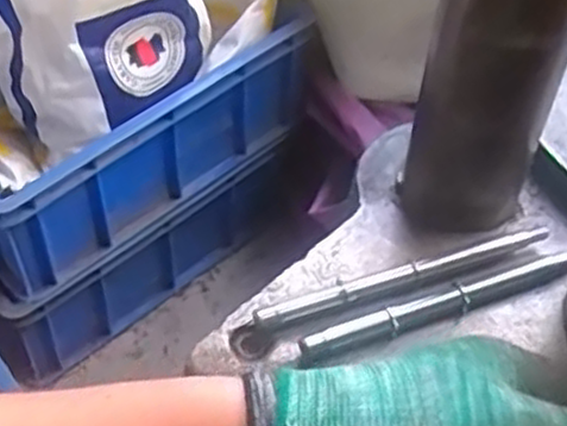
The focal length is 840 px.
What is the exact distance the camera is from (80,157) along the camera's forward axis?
715 mm

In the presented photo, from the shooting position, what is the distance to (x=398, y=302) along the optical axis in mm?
437

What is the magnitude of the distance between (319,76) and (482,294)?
0.512 meters

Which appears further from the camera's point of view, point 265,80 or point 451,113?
point 265,80

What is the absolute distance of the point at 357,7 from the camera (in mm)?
846

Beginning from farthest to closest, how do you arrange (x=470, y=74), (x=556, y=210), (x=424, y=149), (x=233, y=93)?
(x=233, y=93)
(x=556, y=210)
(x=424, y=149)
(x=470, y=74)

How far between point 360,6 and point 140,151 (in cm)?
26.5

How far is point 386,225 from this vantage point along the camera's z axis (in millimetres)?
485

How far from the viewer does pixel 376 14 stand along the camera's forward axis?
852 millimetres

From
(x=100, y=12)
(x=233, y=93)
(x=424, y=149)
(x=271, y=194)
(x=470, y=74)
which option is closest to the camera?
(x=470, y=74)

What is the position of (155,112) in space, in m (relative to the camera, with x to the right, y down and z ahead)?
(-0.118, -0.092, 0.763)

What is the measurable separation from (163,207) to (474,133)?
18.88 inches

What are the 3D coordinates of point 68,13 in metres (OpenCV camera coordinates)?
(-0.193, -0.179, 0.734)

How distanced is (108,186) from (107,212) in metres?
0.035

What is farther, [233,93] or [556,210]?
[233,93]

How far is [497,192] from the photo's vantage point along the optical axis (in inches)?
18.35

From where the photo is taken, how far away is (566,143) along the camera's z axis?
49.8cm

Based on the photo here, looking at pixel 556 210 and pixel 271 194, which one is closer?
pixel 556 210

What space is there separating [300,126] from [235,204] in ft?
0.368

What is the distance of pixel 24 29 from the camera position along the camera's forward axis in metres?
0.764

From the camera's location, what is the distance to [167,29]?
0.809 meters

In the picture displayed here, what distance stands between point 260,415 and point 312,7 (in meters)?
0.650

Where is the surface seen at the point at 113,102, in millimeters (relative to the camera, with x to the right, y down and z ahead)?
(-165, -107, 804)
